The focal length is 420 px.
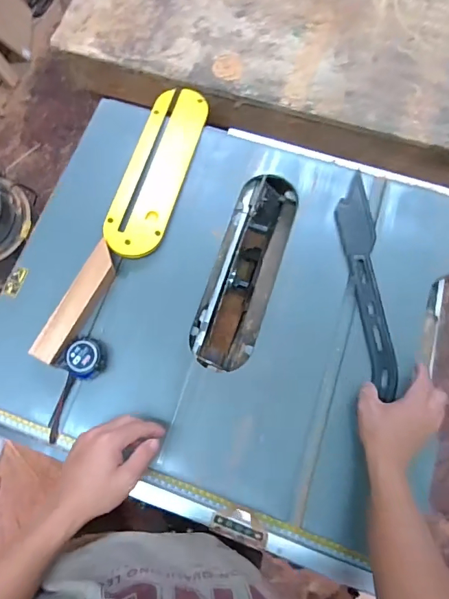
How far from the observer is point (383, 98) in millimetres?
846

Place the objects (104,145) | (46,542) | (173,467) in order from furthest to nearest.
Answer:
1. (104,145)
2. (173,467)
3. (46,542)

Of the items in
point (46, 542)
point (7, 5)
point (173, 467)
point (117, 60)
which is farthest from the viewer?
point (7, 5)

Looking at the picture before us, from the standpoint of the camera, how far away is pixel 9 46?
6.380ft

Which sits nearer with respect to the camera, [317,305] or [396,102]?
[317,305]

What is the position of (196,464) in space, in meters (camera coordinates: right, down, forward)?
(-0.041, 0.232, 0.598)

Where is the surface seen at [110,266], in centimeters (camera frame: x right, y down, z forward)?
(-17.4, -5.0, 62.4)

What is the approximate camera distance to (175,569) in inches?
15.84

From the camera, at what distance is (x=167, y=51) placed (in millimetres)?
849

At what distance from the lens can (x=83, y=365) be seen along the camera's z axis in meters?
0.574

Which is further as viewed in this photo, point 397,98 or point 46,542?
point 397,98

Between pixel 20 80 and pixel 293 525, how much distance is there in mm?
2265

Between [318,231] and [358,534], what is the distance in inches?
17.34

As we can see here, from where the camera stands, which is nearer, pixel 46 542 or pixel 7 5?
pixel 46 542

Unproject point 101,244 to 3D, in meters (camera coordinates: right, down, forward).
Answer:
(-0.192, -0.085, 0.637)

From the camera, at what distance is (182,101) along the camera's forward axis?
2.545ft

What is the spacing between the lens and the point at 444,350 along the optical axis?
65.96 inches

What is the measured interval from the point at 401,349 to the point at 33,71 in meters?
2.235

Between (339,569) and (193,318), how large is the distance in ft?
1.280

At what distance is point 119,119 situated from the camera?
74.9cm

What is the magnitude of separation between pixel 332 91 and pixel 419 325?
482 millimetres

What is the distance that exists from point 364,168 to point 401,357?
334 millimetres

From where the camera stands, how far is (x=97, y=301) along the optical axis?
62.9 cm
